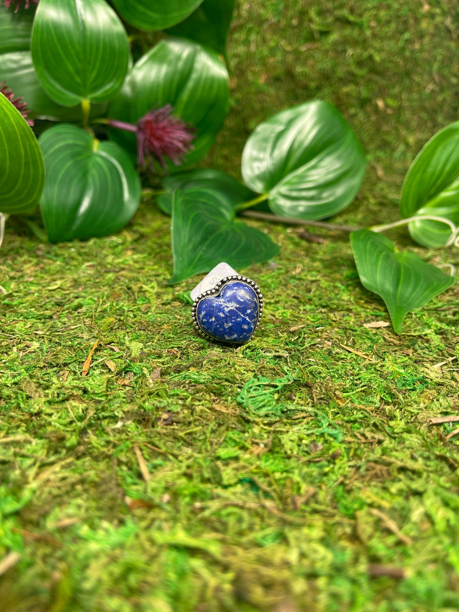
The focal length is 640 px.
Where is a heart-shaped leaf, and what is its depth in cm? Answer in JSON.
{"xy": [175, 89], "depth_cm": 29.2}
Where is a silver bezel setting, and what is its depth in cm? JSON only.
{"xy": [217, 293], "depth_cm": 21.4}
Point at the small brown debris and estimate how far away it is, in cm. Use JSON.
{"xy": [390, 525], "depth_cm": 16.1}
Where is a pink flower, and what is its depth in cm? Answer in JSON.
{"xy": [160, 137], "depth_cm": 28.5}
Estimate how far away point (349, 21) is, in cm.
31.7
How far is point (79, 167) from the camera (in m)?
0.27
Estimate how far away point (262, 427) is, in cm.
18.7
